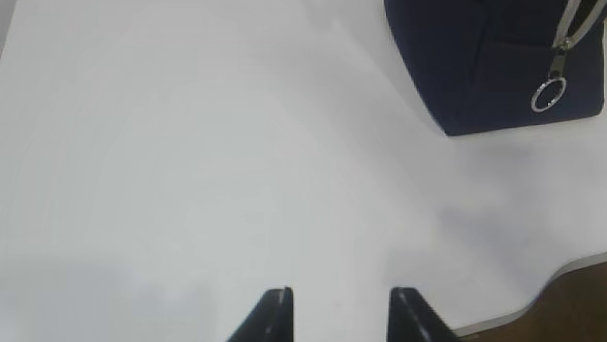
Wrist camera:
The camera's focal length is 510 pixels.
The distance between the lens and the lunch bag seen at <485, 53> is 380 mm.
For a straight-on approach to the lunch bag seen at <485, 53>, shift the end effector 112 mm to the right and 32 mm up.
